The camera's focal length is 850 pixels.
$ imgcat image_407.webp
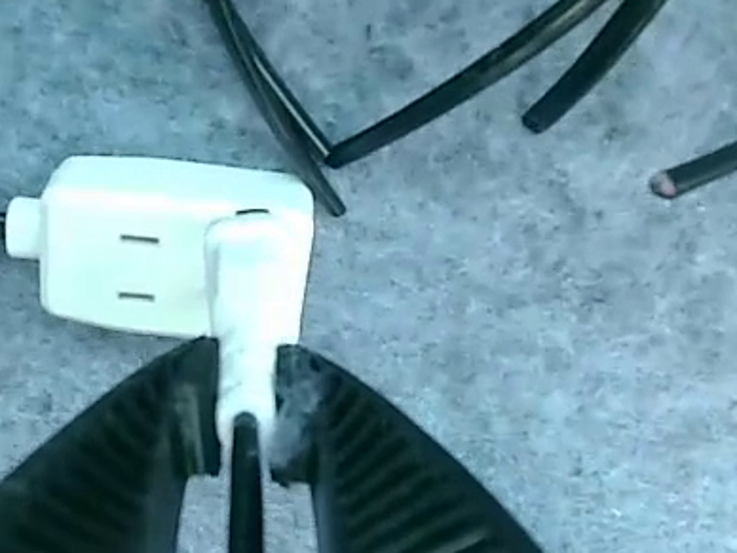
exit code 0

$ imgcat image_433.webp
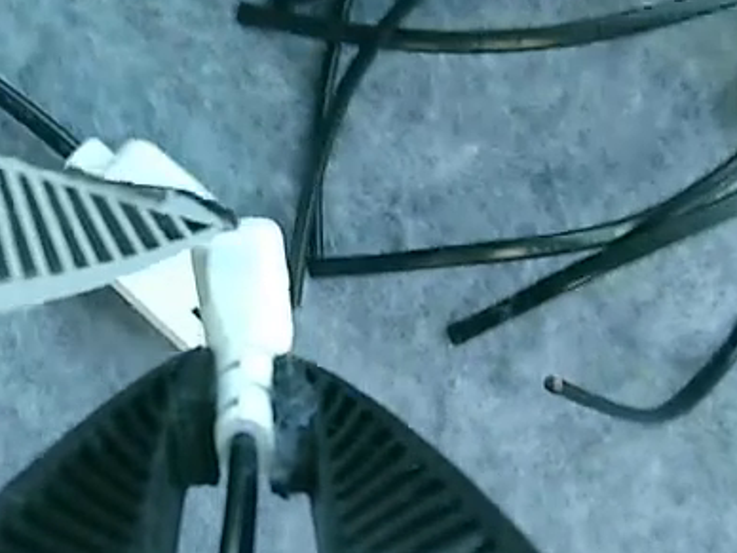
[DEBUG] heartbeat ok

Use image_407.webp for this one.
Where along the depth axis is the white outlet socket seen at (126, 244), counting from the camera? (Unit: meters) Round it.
0.15
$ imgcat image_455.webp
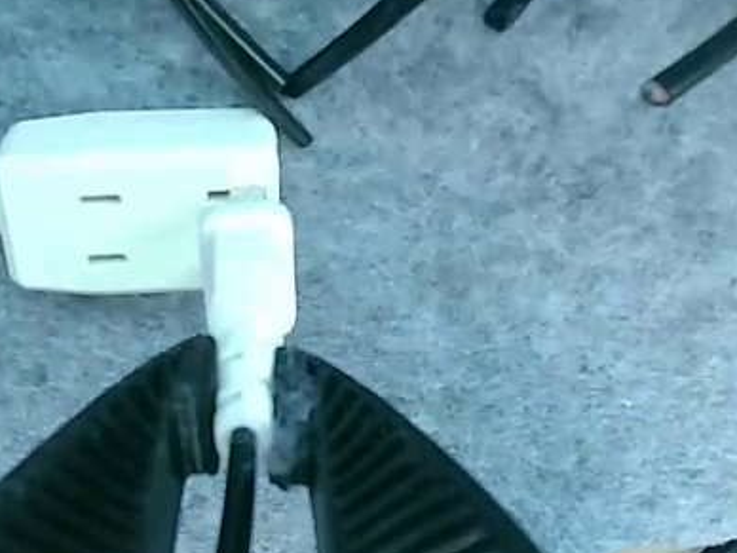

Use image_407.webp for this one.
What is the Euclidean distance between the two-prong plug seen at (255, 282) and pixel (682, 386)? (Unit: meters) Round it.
0.11
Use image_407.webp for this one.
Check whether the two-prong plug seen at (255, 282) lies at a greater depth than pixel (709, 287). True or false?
False.
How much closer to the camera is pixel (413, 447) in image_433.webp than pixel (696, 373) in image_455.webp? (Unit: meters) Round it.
0.10
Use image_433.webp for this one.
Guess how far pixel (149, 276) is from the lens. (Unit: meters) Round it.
0.19
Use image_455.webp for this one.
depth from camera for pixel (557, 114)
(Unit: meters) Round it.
0.17
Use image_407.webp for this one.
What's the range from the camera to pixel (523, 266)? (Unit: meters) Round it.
0.18
